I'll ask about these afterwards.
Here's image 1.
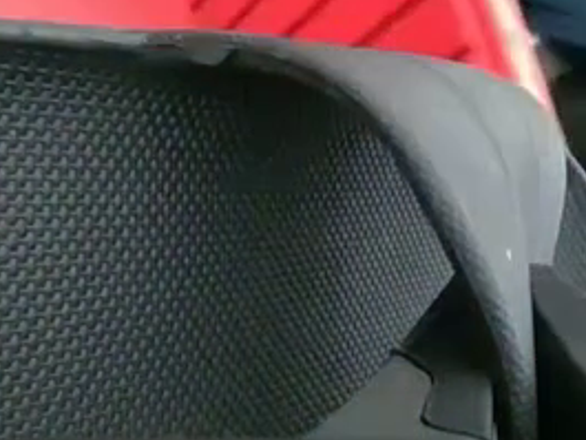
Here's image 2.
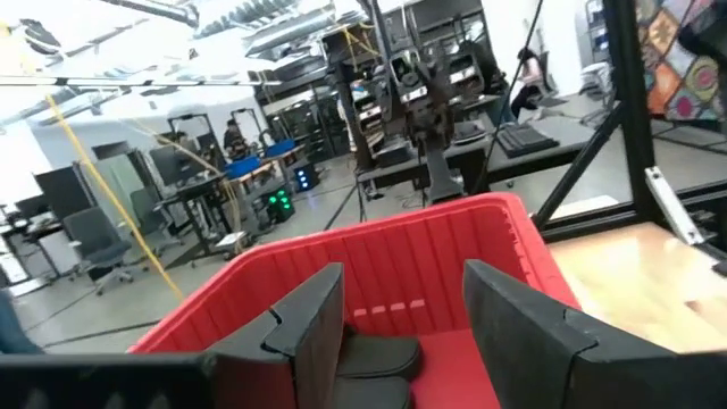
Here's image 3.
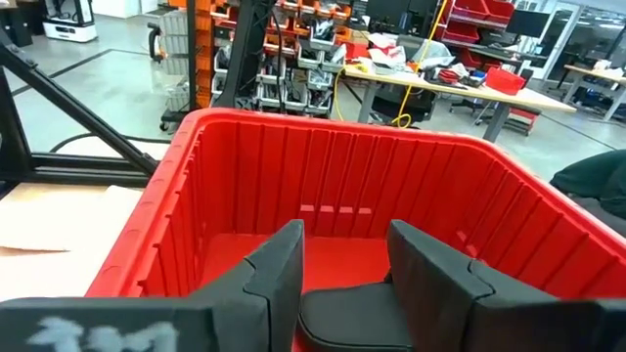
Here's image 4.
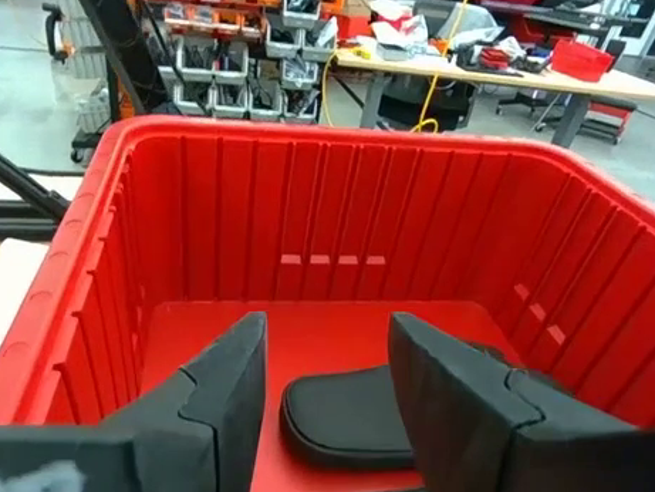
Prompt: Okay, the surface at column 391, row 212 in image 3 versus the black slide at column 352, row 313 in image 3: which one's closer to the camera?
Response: The black slide at column 352, row 313 in image 3

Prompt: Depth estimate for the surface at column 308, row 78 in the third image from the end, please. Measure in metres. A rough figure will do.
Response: 5.88 m

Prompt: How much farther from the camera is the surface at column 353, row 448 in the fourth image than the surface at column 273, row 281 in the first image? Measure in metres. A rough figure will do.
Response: 0.21 m

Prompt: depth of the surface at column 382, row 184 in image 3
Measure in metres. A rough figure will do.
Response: 0.48 m

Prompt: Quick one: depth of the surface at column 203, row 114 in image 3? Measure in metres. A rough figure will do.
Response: 0.38 m

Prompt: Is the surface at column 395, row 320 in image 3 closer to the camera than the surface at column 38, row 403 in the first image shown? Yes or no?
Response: No

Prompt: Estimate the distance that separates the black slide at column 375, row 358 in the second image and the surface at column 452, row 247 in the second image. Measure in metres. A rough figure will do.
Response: 0.20 m

